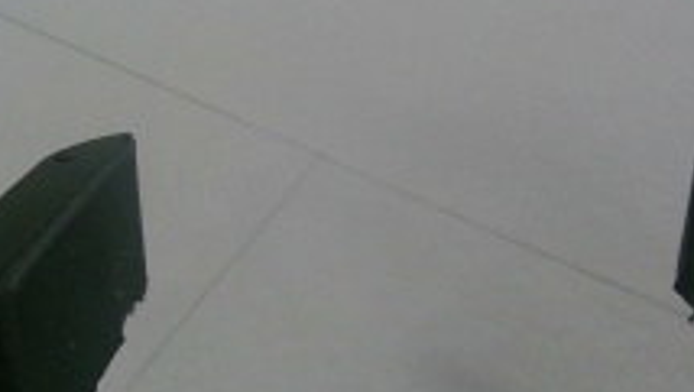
the spot at (458, 21) observed depth ... 21.3 centimeters
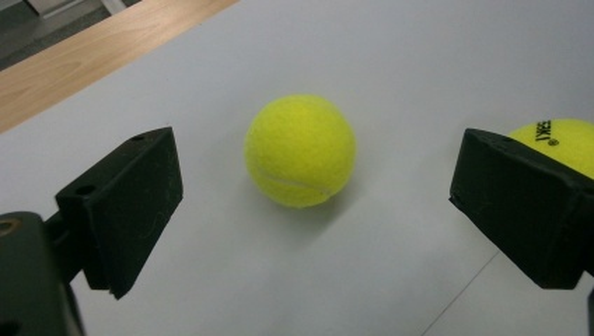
the spot at (385, 175) observed depth ... 21.1 centimeters
